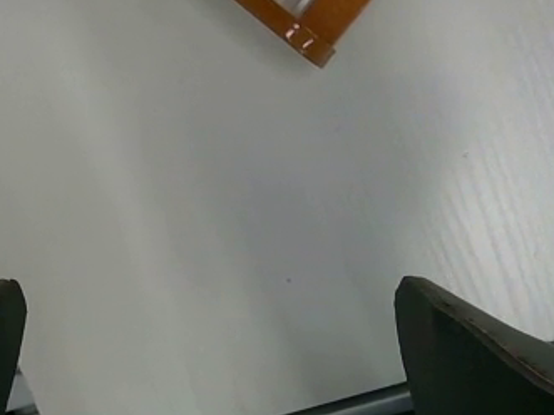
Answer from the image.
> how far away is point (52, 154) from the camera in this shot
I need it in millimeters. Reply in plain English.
The range from the camera to point (52, 154) is 364 millimetres.
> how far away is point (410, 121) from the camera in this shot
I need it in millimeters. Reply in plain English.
The range from the camera to point (410, 121) is 329 millimetres.
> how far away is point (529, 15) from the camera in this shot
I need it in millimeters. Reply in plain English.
The range from the camera to point (529, 15) is 313 millimetres.
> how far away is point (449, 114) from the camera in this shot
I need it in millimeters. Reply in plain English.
The range from the camera to point (449, 114) is 326 millimetres.
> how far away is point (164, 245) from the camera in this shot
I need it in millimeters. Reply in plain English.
The range from the camera to point (164, 245) is 362 millimetres.
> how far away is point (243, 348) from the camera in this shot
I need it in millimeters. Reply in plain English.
The range from the camera to point (243, 348) is 364 millimetres.
